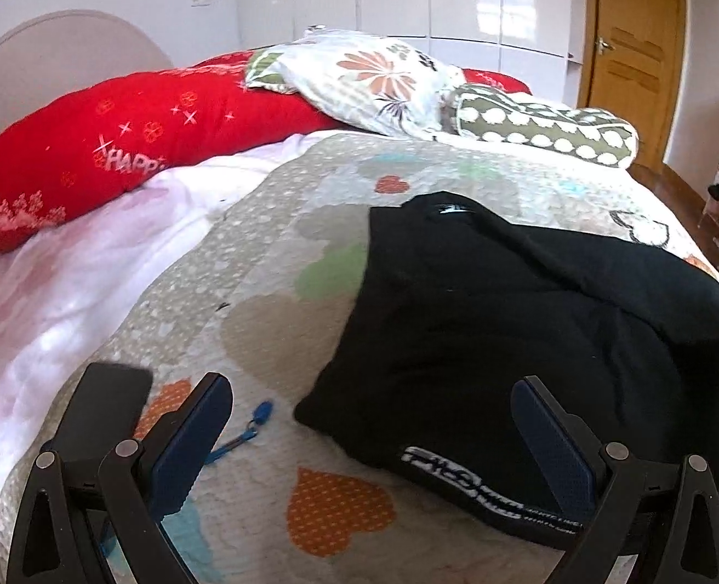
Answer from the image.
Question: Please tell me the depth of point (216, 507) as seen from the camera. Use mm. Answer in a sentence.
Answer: The camera is separated from point (216, 507) by 159 mm.

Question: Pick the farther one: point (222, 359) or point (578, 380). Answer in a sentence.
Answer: When point (222, 359) and point (578, 380) are compared by camera distance, the farther is point (222, 359).

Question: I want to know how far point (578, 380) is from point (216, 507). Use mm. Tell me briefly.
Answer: Straight-line distance, point (578, 380) to point (216, 507): 249 mm.

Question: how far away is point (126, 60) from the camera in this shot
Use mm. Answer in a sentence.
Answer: In camera coordinates, point (126, 60) has a depth of 1031 mm.

